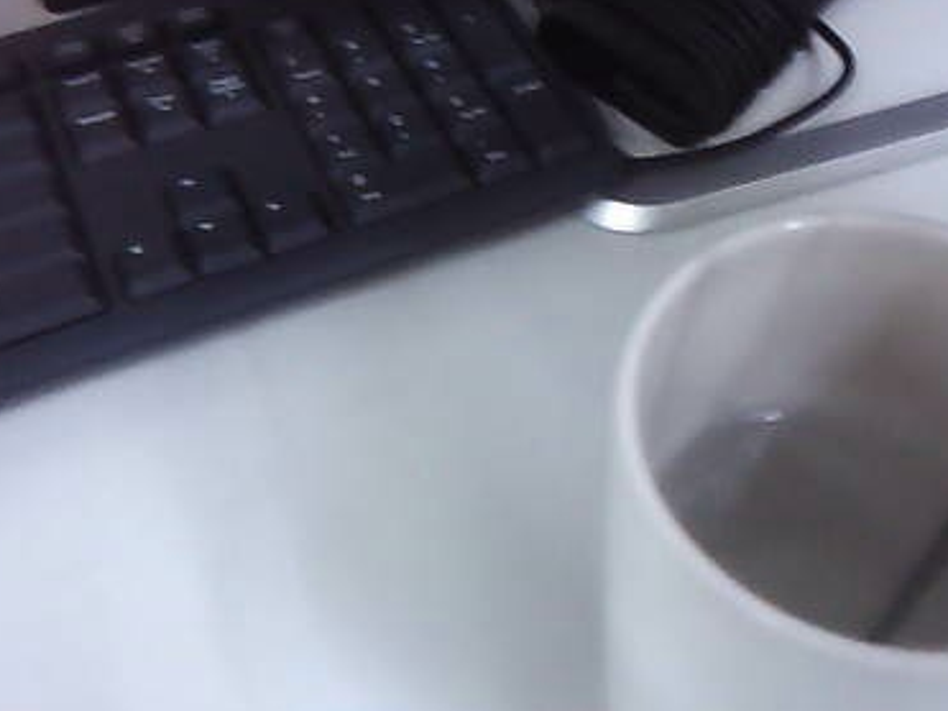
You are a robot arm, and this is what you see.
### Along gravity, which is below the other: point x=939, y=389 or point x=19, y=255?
point x=19, y=255

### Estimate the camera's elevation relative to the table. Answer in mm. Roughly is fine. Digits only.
266

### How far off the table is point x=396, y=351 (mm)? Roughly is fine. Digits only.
0

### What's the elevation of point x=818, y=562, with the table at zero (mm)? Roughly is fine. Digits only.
26

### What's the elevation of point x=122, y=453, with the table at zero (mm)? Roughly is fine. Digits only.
0

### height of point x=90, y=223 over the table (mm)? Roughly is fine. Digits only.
24

